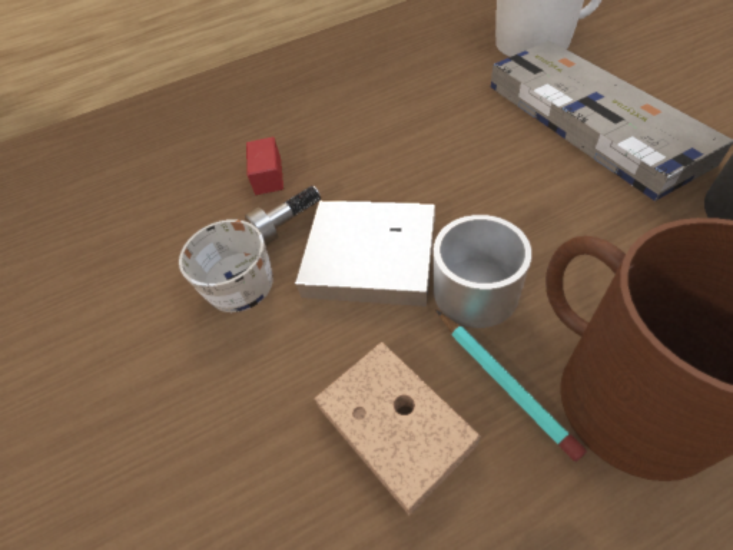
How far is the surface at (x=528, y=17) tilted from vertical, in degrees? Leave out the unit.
2
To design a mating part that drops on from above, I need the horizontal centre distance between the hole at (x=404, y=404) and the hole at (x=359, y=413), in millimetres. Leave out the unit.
27
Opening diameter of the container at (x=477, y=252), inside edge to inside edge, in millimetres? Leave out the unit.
55
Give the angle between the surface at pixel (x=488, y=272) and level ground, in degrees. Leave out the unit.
0
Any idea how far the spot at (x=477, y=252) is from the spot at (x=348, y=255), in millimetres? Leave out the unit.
97
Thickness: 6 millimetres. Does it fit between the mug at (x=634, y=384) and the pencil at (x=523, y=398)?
no
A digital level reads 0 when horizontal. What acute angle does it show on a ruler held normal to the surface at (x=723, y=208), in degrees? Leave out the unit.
0
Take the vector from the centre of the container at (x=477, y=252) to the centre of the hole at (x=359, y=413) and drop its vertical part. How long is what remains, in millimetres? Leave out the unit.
127
